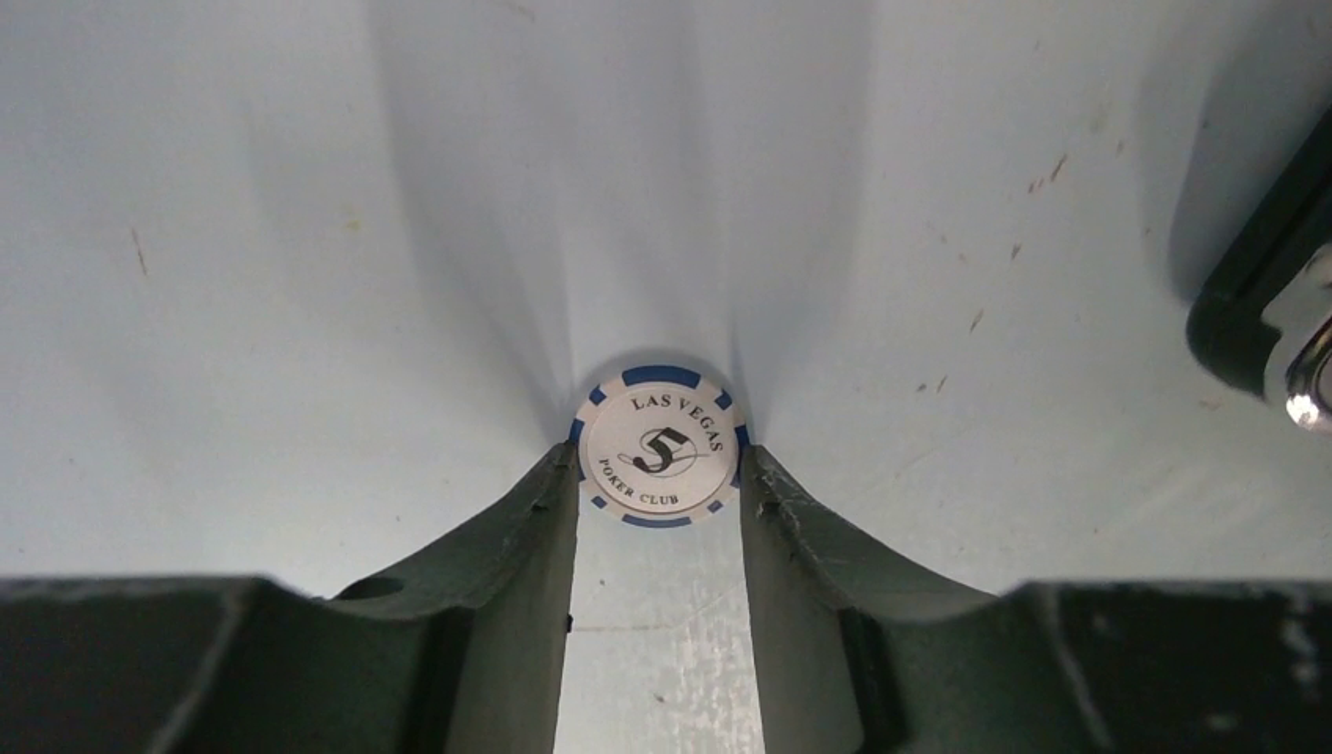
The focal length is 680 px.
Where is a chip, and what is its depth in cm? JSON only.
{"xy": [658, 432], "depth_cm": 14.7}
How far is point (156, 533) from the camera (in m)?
0.16
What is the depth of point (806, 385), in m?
0.14
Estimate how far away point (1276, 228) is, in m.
0.12
